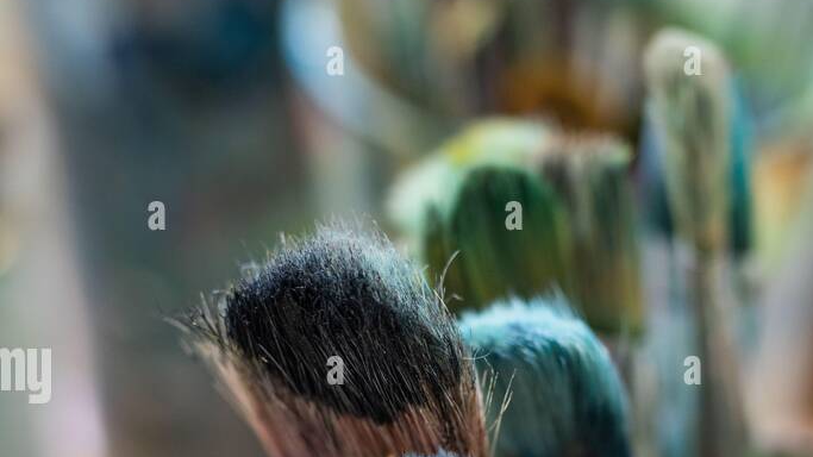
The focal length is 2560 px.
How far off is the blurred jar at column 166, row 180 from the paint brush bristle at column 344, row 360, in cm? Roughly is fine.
~25 centimetres.
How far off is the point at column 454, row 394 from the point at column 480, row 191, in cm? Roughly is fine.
~4 centimetres.
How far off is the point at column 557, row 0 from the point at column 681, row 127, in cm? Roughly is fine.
~15 centimetres.
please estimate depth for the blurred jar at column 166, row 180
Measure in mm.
~530 millimetres.
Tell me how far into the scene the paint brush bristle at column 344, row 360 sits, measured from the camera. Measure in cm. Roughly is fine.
~29 centimetres.
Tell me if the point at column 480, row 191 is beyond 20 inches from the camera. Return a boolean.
False
